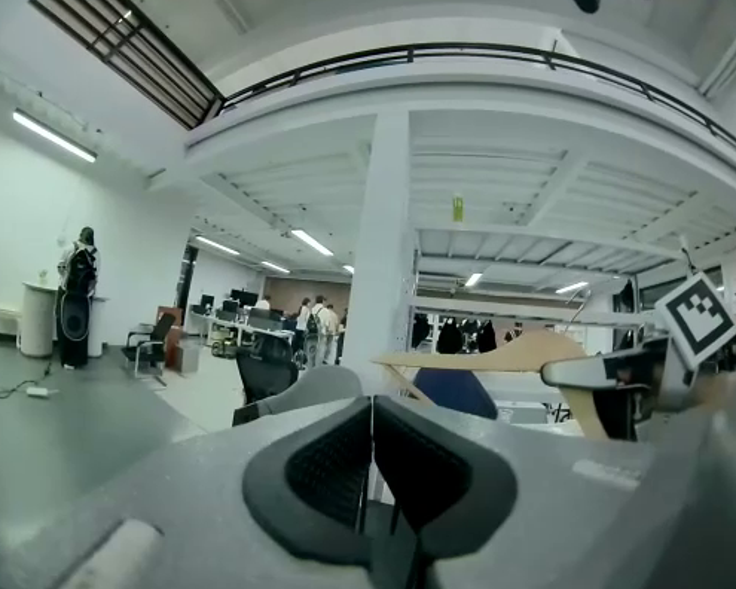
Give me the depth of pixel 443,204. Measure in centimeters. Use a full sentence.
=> The depth of pixel 443,204 is 272.9cm.
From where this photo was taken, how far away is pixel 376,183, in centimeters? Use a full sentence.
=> The distance from the camera to pixel 376,183 is 116.5cm.
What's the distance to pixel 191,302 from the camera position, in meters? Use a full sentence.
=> From the viewpoint of this photo, pixel 191,302 is 4.809m away.
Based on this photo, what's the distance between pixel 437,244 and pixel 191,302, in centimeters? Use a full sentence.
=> The distance separating pixel 437,244 and pixel 191,302 is roughly 595.3cm.
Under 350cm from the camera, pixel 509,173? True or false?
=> True.
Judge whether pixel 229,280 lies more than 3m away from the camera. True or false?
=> True.
